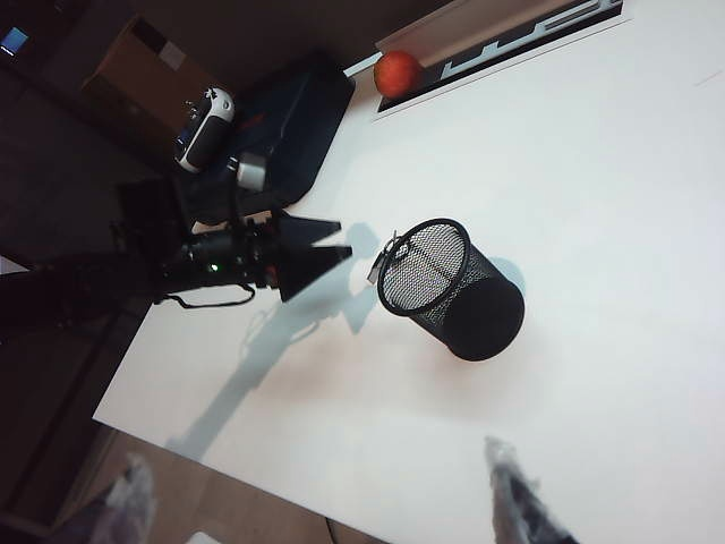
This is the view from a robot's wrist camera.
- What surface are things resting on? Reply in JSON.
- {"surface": "table", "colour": "white"}
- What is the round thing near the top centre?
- It is a reddish-orange ball-shaped object, possibly a fruit.
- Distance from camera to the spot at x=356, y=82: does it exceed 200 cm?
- No.
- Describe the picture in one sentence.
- A black mesh cup lies tipped over on a white table, with a dark robot gripper reaching in from the left and a round reddish-orange object near the top.
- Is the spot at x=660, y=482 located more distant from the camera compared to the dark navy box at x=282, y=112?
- No.
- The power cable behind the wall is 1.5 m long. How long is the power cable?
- 1.5 m
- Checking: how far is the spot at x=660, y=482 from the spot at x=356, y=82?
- My estimate is 80.7 cm.
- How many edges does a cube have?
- 12 edges
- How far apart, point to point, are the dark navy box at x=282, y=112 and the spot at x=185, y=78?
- 239.4 cm
